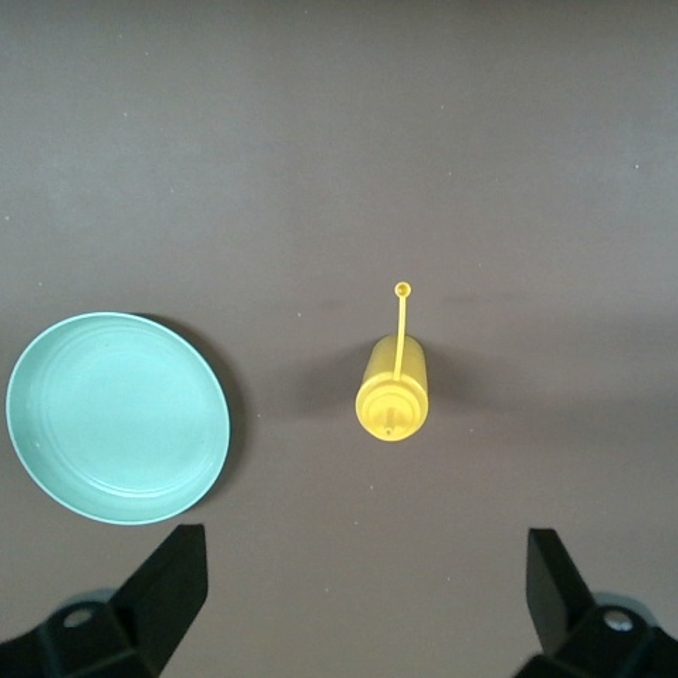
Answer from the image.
Forward gap along the gripper's pointing direction between gripper tips and the plate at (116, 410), in centimeters?
33.7 centimeters
Would you say the plate is left or right of the gripper?
left
What forward advance puts the fingertips level with the yellow squeeze bottle, in centimeters?
18.3 centimeters
